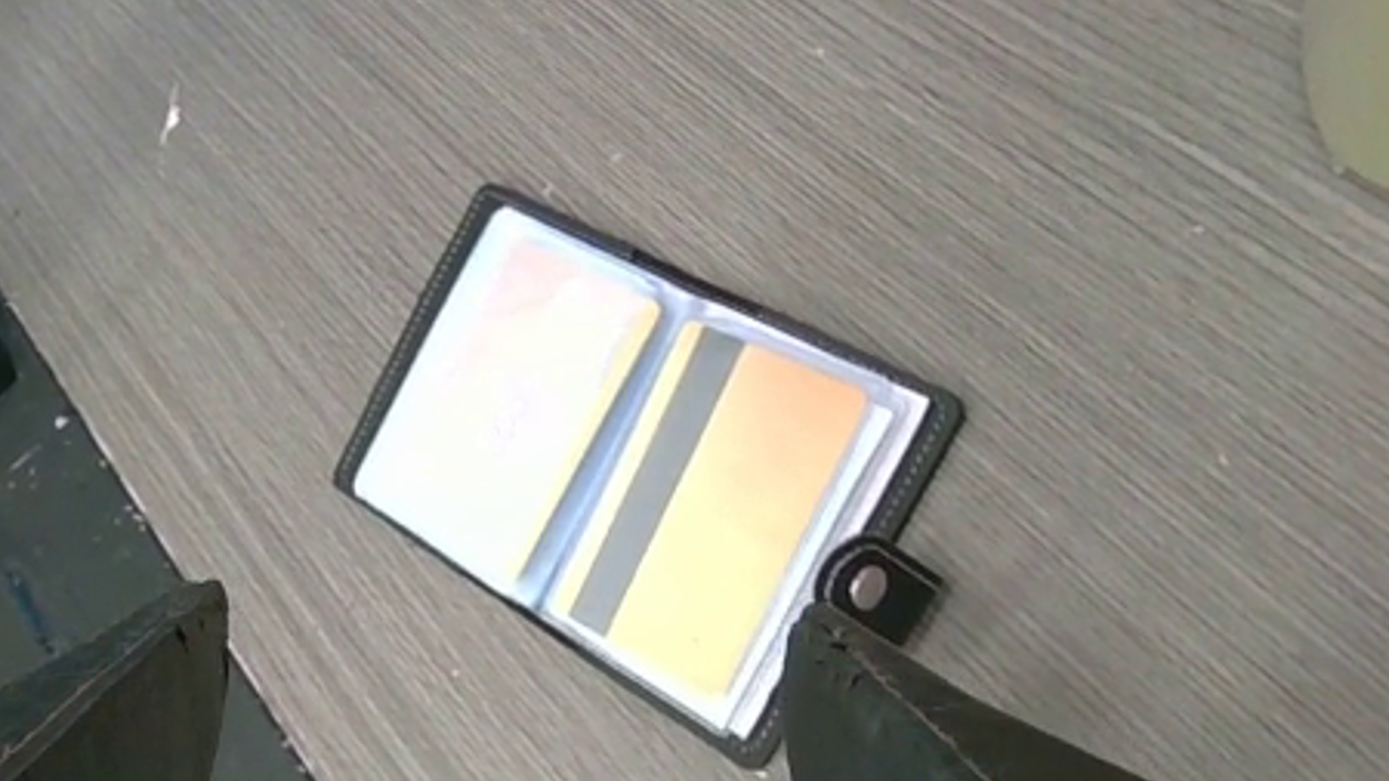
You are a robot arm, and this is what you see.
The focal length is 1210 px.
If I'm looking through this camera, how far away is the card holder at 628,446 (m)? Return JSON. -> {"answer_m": 0.322}
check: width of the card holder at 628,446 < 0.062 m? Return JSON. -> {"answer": false}
